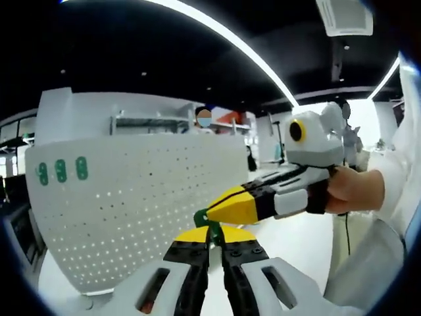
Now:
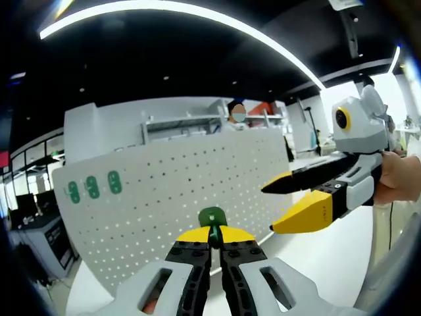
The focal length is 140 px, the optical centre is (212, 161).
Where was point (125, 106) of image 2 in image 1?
[99, 96]
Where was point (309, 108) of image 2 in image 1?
[278, 123]
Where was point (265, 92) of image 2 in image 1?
[237, 102]
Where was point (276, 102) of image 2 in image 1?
[247, 113]
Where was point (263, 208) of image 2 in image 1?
hidden
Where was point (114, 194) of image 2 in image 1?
[80, 180]
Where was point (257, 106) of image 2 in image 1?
[227, 114]
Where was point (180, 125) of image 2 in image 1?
[148, 124]
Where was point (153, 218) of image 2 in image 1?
[114, 208]
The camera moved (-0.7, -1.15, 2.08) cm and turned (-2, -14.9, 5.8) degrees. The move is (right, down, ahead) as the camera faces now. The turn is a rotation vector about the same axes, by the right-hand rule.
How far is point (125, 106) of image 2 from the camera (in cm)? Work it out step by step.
In image 1: (99, 96)
Lens distortion: too large to triangulate
Depth ≈ 228.4 cm
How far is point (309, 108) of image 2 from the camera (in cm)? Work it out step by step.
In image 1: (278, 123)
Lens distortion: too large to triangulate
Depth ≈ 157.0 cm
